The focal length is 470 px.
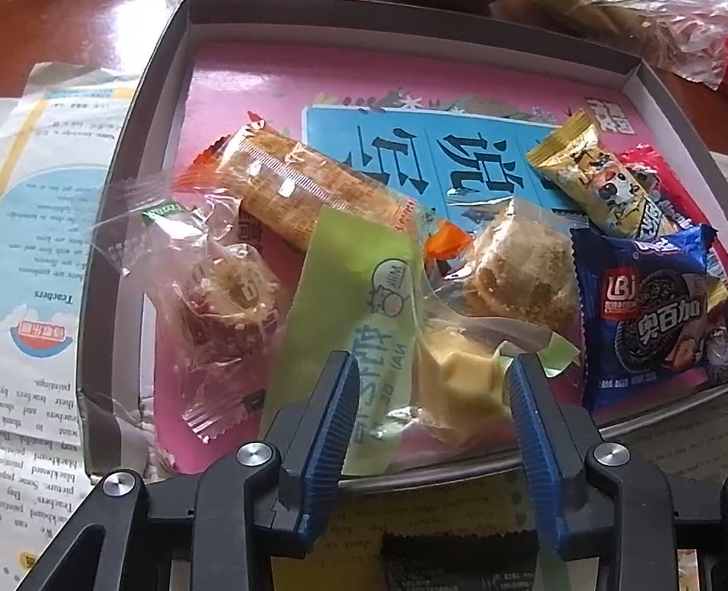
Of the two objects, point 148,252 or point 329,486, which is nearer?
point 329,486

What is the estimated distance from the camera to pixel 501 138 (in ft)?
0.730

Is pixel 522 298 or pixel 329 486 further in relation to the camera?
pixel 522 298

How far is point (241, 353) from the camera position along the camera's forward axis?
0.429 ft

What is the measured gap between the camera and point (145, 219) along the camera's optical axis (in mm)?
125

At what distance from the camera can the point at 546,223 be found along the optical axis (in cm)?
16.1

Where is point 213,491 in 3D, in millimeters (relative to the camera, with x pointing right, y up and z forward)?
(-27, -34, 73)

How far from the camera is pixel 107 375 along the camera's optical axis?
4.88 inches

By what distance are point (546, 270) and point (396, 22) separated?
0.166 metres

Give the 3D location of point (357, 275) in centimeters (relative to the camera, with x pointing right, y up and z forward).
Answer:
(-0.2, 0.6, 14.5)

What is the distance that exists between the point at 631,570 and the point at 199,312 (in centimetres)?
11.6

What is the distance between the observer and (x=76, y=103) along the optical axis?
7.76 inches

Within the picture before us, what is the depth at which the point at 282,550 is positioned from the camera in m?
0.070

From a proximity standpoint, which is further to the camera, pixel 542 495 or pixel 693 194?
pixel 693 194

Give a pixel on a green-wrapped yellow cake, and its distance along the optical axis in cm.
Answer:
[448,376], 12.8 cm

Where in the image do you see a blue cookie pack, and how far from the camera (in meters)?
[646, 317], 0.147 meters

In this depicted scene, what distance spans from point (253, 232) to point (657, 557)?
13.6cm

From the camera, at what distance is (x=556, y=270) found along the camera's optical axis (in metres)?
0.154

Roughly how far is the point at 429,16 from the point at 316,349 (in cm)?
19.5

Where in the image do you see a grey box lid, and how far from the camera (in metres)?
[159,89], 0.178 metres

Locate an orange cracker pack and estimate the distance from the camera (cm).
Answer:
(312, 196), 15.4 cm
